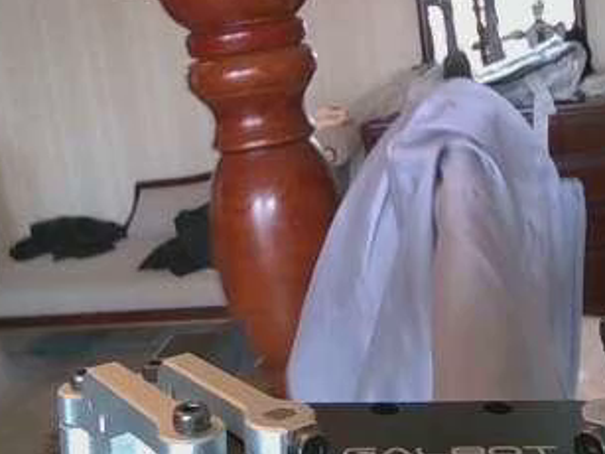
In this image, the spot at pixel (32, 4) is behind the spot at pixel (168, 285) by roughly 0.61 meters.
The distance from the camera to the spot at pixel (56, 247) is 3.77 meters.
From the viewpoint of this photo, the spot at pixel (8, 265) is 3.66 meters away.
